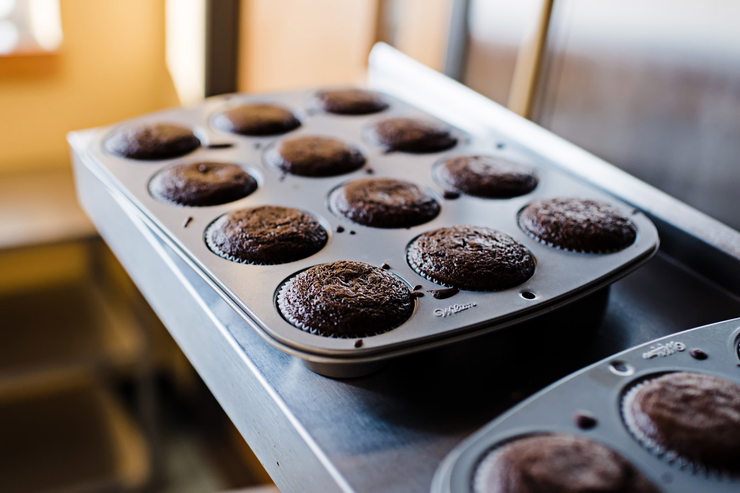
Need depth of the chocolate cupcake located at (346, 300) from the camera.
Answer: 0.543 m
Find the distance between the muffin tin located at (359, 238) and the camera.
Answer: 0.625 m
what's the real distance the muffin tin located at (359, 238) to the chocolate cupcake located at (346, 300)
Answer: 0.089 m
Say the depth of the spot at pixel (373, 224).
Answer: 0.639 m
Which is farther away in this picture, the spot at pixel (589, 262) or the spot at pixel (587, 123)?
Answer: The spot at pixel (587, 123)
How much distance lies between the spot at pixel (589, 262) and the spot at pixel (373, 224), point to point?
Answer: 0.136 m
